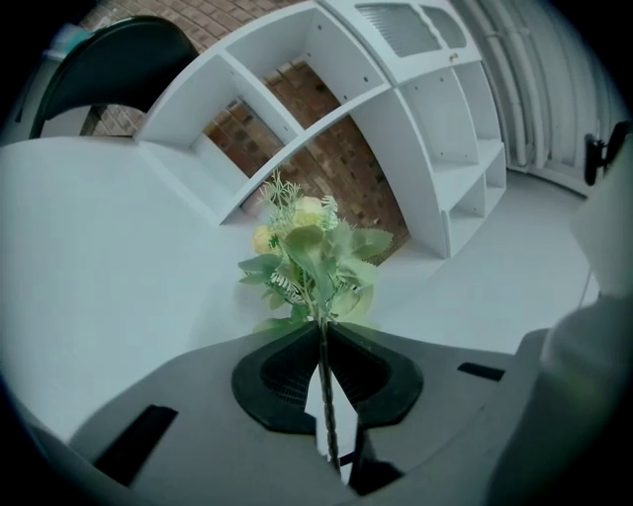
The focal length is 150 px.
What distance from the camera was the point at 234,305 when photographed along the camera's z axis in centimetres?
18.2

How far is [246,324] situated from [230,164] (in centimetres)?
46.5

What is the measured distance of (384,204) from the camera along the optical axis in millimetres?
680

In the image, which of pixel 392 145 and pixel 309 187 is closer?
pixel 392 145

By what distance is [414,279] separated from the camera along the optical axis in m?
0.61

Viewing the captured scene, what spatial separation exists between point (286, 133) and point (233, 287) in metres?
0.34

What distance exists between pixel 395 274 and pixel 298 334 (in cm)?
73.1

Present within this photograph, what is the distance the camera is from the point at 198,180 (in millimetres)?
267

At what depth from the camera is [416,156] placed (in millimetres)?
332

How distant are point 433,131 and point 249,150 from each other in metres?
0.75

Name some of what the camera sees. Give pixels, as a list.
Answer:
- flowers (309, 255)

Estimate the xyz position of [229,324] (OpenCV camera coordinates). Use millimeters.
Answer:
(-108, 89, 155)

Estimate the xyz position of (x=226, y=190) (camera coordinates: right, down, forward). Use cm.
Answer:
(-25.8, -16.9, 35.9)

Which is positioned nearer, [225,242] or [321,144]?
[225,242]

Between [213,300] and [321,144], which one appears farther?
[321,144]

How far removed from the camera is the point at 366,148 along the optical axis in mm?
532

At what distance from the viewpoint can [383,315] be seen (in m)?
0.61

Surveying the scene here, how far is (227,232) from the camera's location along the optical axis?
0.913 feet
